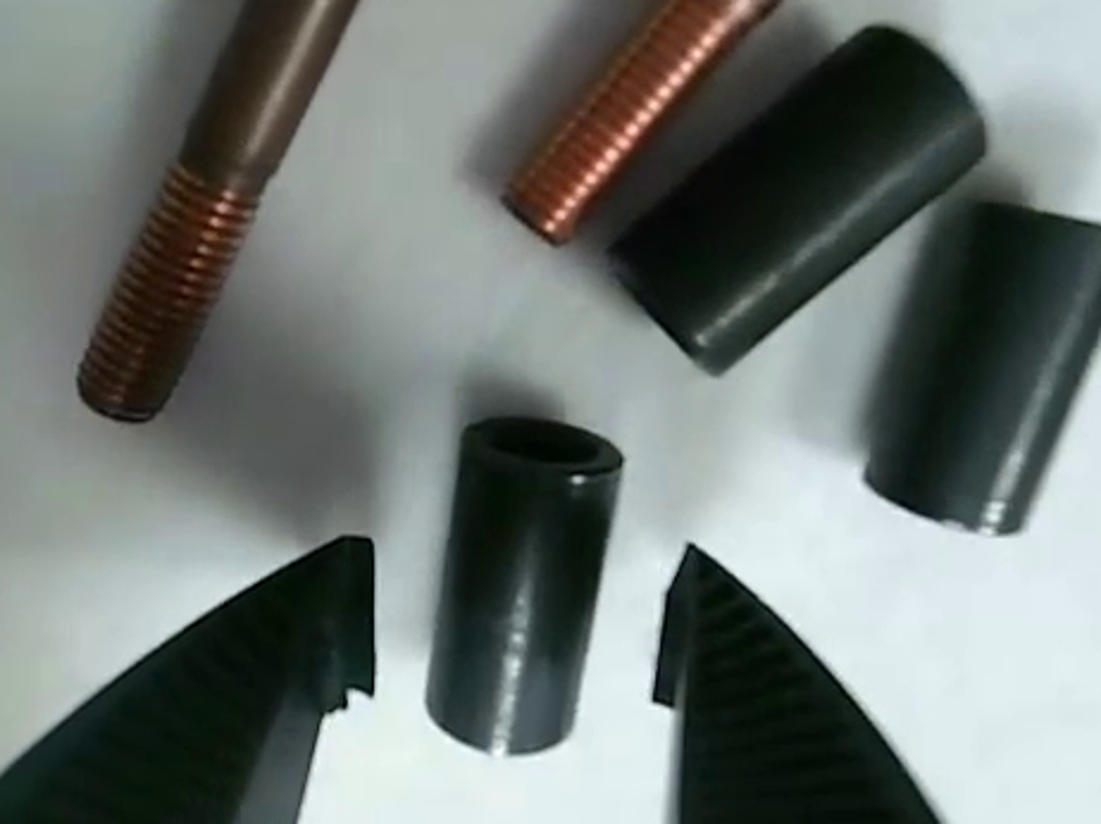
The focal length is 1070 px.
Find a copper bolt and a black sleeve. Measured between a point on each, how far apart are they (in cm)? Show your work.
Copper bolt: pixel (699, 44), depth ~ 10.4 cm
Black sleeve: pixel (525, 613), depth ~ 11.5 cm
Gap across the image ~ 5.9 cm
Depth gap = 11.5 - 10.4 = 1.1 cm
Distance = sqrt(gap across the image**2 + depth gap**2) = sqrt(5.9**2 + 1.1**2) = 6.0 cm
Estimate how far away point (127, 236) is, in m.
0.111
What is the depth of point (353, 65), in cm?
10.8
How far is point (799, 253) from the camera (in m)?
0.105
